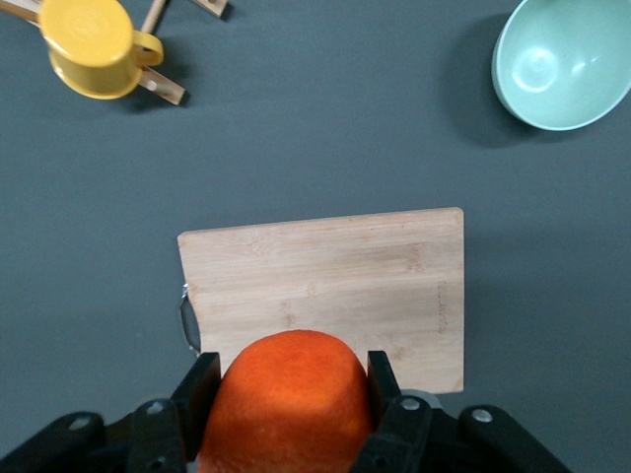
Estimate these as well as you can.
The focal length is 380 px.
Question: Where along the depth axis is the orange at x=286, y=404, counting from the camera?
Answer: ~11.7 cm

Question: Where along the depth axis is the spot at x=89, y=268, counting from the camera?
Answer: ~47.1 cm

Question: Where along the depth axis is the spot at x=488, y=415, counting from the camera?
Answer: ~10.3 cm

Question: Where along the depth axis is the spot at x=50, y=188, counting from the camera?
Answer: ~44.7 cm

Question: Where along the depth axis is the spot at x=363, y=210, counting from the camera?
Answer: ~44.8 cm

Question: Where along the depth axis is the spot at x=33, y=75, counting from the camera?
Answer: ~41.6 cm

